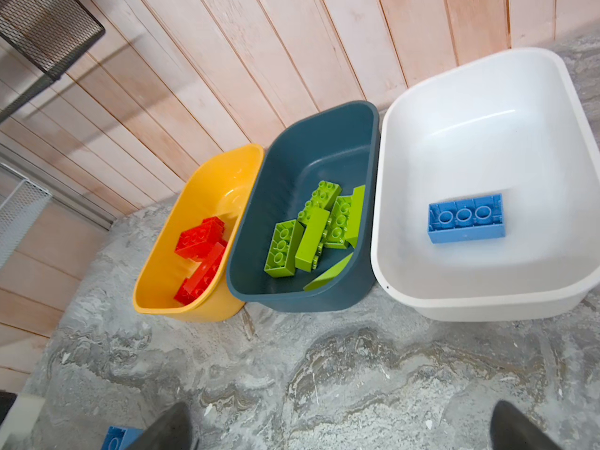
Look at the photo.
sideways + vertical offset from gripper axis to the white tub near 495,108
Right 6.6 in, up 2.1 in.

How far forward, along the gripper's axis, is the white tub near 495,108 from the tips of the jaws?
12.3 in.

